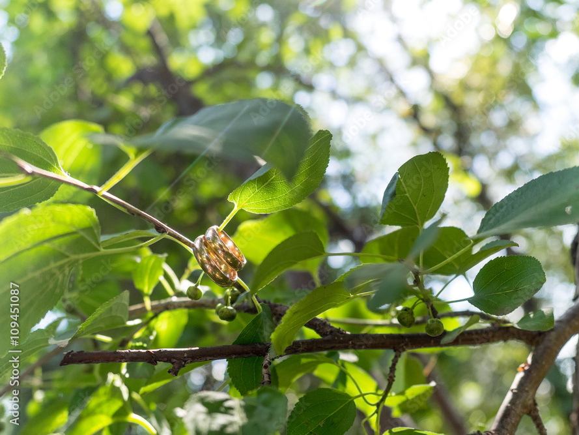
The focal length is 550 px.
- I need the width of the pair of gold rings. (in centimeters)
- 2.0cm
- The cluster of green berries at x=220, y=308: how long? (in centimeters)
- 2.2cm
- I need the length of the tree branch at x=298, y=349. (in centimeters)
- 18.3cm
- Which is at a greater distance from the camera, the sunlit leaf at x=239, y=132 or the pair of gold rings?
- the pair of gold rings
